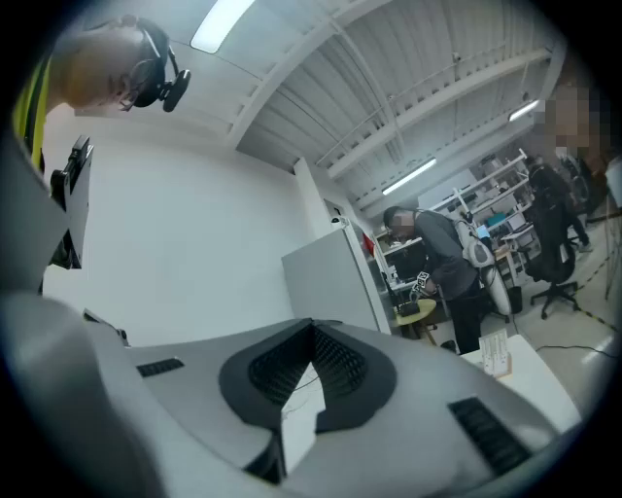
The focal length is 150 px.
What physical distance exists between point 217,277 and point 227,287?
0.274 feet

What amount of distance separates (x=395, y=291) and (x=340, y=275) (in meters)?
2.222

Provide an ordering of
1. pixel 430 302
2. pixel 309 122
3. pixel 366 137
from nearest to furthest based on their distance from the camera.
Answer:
pixel 430 302
pixel 309 122
pixel 366 137

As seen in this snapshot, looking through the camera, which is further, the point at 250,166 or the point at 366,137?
the point at 366,137

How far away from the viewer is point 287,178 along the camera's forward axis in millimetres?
1753

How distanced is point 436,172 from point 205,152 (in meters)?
4.189

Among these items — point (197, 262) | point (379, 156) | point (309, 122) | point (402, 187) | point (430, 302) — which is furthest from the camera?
point (402, 187)

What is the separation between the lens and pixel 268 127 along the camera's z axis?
4.423 ft

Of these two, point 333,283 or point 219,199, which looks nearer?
point 333,283

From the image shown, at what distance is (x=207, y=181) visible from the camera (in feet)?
3.044

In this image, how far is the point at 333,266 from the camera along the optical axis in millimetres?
806

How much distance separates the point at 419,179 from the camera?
2.817 meters

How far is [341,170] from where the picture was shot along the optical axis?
6.813 feet

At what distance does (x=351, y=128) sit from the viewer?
1.605 m

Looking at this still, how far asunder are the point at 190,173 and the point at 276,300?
1130 millimetres

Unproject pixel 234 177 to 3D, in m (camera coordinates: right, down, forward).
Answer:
(-0.677, -0.606, 1.141)

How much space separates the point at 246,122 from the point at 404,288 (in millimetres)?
3182

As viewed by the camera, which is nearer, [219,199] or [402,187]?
[219,199]

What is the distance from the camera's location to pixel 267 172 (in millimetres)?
1514

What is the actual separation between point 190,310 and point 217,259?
0.329 meters

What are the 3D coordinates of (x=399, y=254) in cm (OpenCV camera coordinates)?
(198.3, 18.0, 301.5)

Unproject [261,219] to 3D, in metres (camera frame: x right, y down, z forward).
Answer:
(-0.417, -0.227, 1.188)

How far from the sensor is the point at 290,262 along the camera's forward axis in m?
0.969
